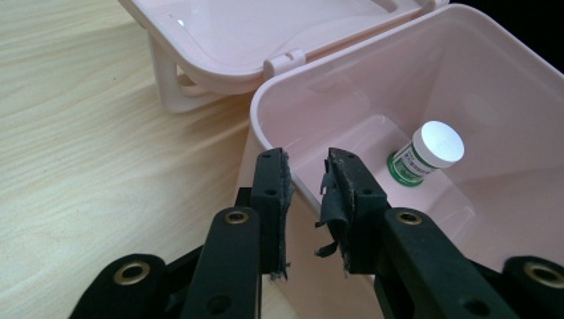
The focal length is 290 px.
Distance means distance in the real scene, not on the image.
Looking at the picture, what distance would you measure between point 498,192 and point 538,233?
44mm

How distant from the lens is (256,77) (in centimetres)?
13.6

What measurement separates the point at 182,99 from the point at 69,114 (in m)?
0.095

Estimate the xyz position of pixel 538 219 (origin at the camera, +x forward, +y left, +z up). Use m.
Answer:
(0.245, -0.219, -0.052)

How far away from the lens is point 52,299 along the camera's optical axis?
0.172 metres

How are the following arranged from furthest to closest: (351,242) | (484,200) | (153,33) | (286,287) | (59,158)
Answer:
(484,200)
(59,158)
(286,287)
(153,33)
(351,242)

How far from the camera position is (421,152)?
0.789ft

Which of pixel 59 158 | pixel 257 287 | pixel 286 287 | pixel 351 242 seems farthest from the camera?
pixel 59 158

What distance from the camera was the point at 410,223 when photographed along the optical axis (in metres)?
0.069

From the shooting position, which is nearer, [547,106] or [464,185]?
[547,106]

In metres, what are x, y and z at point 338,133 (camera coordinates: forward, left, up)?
(0.278, -0.054, 0.025)

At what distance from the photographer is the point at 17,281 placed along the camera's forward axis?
6.78 inches

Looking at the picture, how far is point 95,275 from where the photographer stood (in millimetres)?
183

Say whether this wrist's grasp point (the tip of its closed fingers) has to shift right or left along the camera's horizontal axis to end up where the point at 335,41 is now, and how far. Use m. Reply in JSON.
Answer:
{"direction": "right", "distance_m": 0.020}

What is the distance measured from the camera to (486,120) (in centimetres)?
24.3

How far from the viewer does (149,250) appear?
19.7 centimetres

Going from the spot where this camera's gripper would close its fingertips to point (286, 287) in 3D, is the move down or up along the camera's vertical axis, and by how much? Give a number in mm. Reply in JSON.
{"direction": "down", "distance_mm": 77}

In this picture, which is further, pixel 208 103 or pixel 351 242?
pixel 208 103

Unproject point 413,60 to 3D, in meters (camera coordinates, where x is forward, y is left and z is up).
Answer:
(0.236, -0.107, 0.081)

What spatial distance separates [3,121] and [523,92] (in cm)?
39.1

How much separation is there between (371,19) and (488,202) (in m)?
0.204

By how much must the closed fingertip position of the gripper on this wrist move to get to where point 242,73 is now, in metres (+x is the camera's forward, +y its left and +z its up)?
(0.020, 0.028, 0.047)

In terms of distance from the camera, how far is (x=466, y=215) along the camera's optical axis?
11.12 inches

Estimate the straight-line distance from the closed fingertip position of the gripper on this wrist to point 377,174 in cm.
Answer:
18.6

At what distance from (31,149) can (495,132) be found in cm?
36.6

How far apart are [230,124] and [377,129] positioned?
15.4 cm

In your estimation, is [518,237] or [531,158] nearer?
[531,158]
